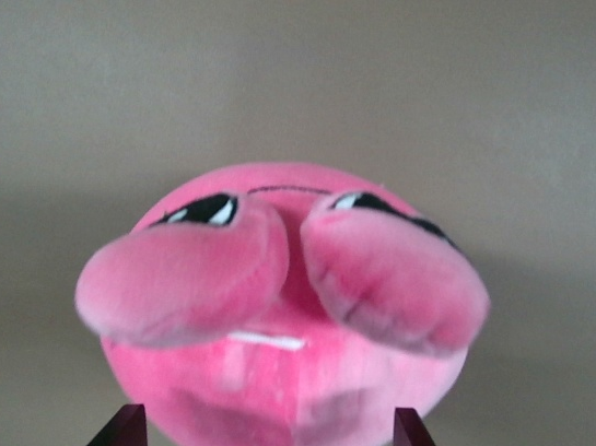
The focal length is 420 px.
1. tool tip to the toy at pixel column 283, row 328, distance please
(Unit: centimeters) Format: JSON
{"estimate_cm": 4.3}
